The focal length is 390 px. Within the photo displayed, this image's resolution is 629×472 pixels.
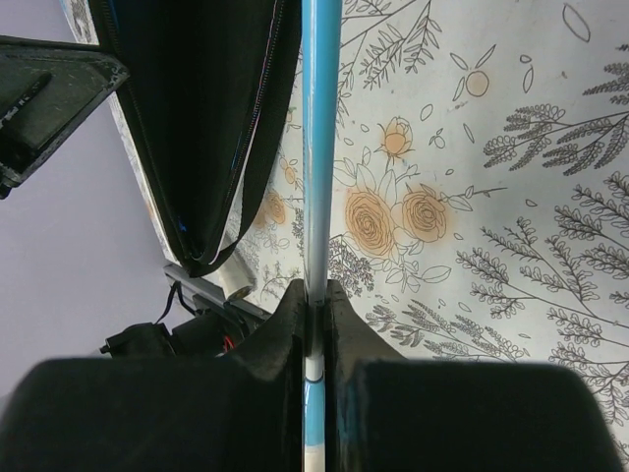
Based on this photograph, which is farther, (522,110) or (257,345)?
(522,110)

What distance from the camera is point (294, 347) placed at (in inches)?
3.54

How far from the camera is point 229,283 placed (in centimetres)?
38.8

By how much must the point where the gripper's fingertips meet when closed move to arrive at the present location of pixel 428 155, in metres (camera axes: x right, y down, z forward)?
(0.051, -0.057, 0.022)

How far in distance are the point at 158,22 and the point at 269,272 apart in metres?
0.22

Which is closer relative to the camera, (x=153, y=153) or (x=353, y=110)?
(x=353, y=110)

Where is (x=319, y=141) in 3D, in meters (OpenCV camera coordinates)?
(0.000, -0.021, 0.082)

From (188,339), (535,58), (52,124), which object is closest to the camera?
(535,58)

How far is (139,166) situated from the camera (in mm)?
653

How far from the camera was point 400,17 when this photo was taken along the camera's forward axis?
6.18 inches

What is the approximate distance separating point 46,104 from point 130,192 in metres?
0.60

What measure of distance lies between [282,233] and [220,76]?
125 millimetres

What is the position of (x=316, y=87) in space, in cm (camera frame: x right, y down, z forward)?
(0.0, -3.0, 7.6)

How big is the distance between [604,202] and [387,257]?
111 millimetres

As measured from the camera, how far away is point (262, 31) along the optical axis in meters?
0.21

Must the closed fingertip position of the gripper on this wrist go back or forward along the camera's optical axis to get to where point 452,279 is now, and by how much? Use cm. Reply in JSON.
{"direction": "forward", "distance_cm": 3.7}

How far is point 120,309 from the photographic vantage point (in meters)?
0.76

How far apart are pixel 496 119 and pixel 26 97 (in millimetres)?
218

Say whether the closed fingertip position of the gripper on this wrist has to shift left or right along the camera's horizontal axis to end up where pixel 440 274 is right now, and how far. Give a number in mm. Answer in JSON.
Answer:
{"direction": "right", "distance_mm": 63}

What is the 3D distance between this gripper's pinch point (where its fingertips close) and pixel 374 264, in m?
0.09

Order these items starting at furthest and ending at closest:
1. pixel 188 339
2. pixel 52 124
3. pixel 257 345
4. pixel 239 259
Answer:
pixel 188 339 → pixel 239 259 → pixel 52 124 → pixel 257 345

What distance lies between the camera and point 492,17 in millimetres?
129

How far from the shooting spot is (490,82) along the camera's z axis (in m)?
0.14

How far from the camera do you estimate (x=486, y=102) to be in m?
0.14

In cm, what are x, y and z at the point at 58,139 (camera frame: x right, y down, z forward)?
(-13.7, -5.3, 20.1)

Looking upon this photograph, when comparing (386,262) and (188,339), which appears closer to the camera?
(386,262)

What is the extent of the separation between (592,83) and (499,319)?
0.331 feet
